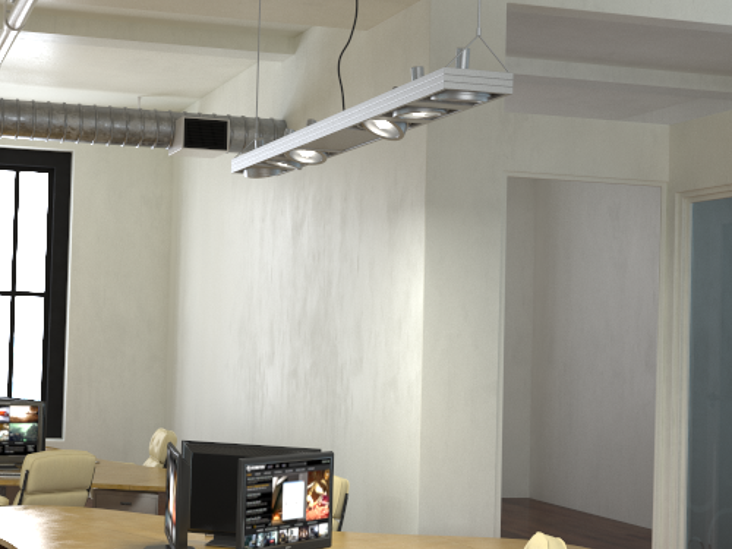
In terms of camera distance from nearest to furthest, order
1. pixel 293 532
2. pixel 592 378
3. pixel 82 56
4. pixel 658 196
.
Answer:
1. pixel 293 532
2. pixel 82 56
3. pixel 658 196
4. pixel 592 378

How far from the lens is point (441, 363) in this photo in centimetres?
854

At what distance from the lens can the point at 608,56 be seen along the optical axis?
11832mm

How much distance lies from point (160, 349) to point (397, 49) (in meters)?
6.76

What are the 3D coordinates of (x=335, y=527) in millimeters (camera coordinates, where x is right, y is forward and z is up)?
(-200, 8350, -1622)

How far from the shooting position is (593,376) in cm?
1535

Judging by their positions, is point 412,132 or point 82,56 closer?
point 412,132

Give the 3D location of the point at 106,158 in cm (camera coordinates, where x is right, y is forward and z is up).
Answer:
(-298, 1467, 133)

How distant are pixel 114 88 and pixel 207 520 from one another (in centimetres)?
732

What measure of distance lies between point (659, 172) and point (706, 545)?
98.0 inches

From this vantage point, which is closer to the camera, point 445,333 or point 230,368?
point 445,333

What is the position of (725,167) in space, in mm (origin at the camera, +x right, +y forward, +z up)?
(2244, 8681, 675)

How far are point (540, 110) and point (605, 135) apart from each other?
219 inches

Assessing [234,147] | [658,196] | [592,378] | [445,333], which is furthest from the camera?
[592,378]

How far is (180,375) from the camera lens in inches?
560

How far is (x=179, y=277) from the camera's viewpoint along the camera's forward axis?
1446 cm

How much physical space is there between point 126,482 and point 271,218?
9.39 ft

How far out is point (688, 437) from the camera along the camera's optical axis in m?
9.02

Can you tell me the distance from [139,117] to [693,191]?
440cm

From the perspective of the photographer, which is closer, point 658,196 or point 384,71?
point 384,71

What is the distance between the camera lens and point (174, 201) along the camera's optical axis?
14.8 meters

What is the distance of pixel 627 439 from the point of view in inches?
578

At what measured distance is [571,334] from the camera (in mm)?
15823
